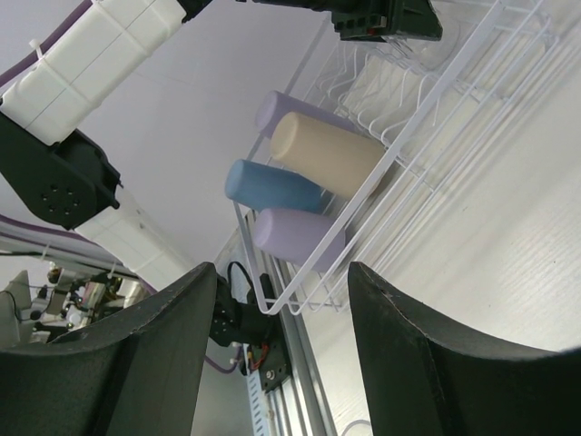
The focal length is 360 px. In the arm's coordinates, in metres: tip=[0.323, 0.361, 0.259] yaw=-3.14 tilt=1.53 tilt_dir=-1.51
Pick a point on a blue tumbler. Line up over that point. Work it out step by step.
Blue tumbler: pixel (259, 186)
Where the gripper would land: (540, 361)
Gap right in the picture ~ -0.219 m
Gap up in the picture ~ 0.263 m
Picture right, in the arm's axes = (cos(yaw), sin(yaw)) = (cos(-3.14), sin(-3.14)) = (-1.000, -0.002)
Picture up, in the arm's axes = (-sin(yaw), cos(yaw)) = (0.002, -1.000)
Move = gap right * picture right + gap up * picture up = -0.219 * (-1.000, -0.002) + 0.263 * (0.002, -1.000) = (0.220, -0.263) m
Goal = tip + move = (0.323, 0.361) + (0.220, -0.263) = (0.543, 0.098) m
Length of the move = sqrt(0.220**2 + (-0.263)**2) = 0.343 m
Already lined up (within 0.02 m)? 0.343 >= 0.02, so no
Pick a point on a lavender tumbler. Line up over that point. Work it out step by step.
Lavender tumbler: pixel (287, 233)
Where the gripper would land: (540, 361)
Gap right in the picture ~ -0.185 m
Gap up in the picture ~ 0.175 m
Picture right, in the arm's axes = (cos(yaw), sin(yaw)) = (cos(-3.14), sin(-3.14)) = (-1.000, -0.002)
Picture up, in the arm's axes = (-sin(yaw), cos(yaw)) = (0.002, -1.000)
Move = gap right * picture right + gap up * picture up = -0.185 * (-1.000, -0.002) + 0.175 * (0.002, -1.000) = (0.185, -0.175) m
Goal = tip + move = (0.323, 0.361) + (0.185, -0.175) = (0.508, 0.186) m
Length of the move = sqrt(0.185**2 + (-0.175)**2) = 0.255 m
Already lined up (within 0.02 m)? 0.255 >= 0.02, so no
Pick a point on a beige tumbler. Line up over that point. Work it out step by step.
Beige tumbler: pixel (336, 158)
Where the gripper would land: (540, 361)
Gap right in the picture ~ -0.095 m
Gap up in the picture ~ 0.235 m
Picture right, in the arm's axes = (cos(yaw), sin(yaw)) = (cos(-3.14), sin(-3.14)) = (-1.000, -0.002)
Picture up, in the arm's axes = (-sin(yaw), cos(yaw)) = (0.002, -1.000)
Move = gap right * picture right + gap up * picture up = -0.095 * (-1.000, -0.002) + 0.235 * (0.002, -1.000) = (0.095, -0.235) m
Goal = tip + move = (0.323, 0.361) + (0.095, -0.235) = (0.418, 0.126) m
Length of the move = sqrt(0.095**2 + (-0.235)**2) = 0.253 m
Already lined up (within 0.02 m)? 0.253 >= 0.02, so no
